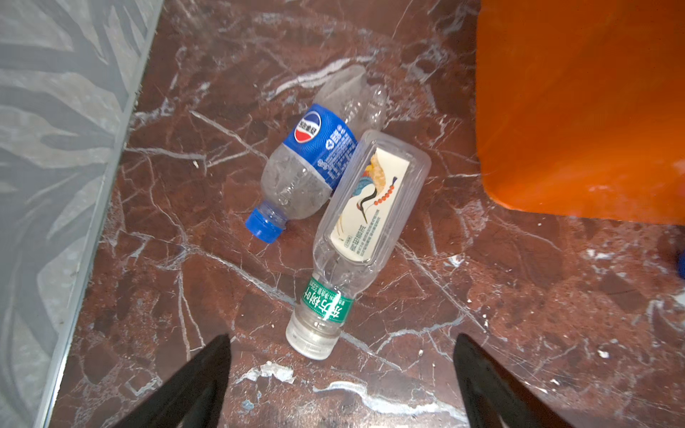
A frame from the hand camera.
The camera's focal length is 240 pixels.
What's the end-to-end length of the white label? Report lengths in m. No need to be exact. Return JSON.

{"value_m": 0.08}

With the gripper opened to 0.04 meters, will the white label fit between the fingers? Return JSON.

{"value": true}

which one is more distant the orange bin or the white label
Return JSON.

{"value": "white label"}

